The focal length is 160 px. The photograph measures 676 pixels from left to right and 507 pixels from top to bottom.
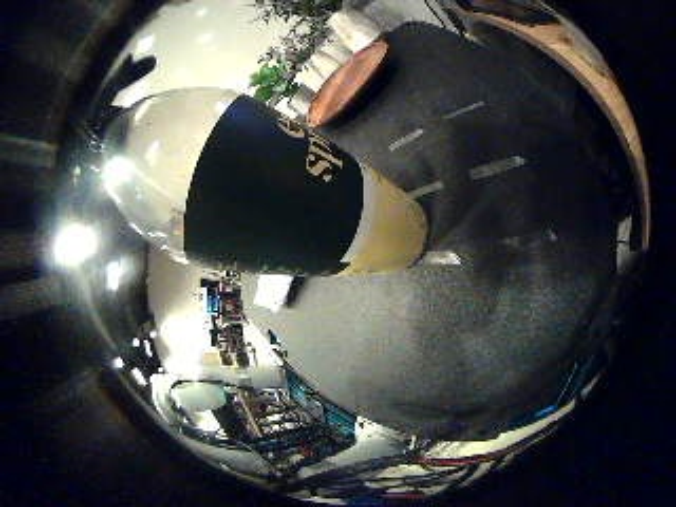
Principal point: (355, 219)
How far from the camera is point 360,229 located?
72 mm

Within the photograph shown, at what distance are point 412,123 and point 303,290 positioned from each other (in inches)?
12.05

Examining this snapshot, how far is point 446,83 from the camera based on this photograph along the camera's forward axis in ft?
0.512

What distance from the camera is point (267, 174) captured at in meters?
0.041

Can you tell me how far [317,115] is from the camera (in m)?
0.328

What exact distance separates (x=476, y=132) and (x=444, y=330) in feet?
0.609

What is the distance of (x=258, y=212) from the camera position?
0.133 ft

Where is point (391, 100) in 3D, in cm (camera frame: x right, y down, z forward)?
(5.0, -18.7, 21.9)

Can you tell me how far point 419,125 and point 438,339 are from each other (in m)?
0.227

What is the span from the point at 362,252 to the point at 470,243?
0.305 feet

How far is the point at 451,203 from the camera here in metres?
0.129

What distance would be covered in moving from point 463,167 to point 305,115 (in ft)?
1.801

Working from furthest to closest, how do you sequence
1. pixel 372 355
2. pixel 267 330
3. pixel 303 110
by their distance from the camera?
pixel 303 110, pixel 267 330, pixel 372 355

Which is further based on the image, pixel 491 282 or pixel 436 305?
pixel 436 305

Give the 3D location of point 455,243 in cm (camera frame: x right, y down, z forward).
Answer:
(7.9, 2.4, 11.9)

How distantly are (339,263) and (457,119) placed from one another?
18.3cm

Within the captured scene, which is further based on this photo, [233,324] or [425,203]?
[233,324]

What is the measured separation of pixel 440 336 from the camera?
106mm

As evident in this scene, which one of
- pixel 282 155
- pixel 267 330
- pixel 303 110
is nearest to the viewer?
pixel 282 155

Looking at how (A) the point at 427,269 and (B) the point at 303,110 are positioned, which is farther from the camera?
(B) the point at 303,110

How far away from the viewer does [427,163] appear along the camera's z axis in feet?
0.503

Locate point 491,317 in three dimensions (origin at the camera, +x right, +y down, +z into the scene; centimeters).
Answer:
(10.1, 7.9, 8.5)

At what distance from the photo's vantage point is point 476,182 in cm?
11.7
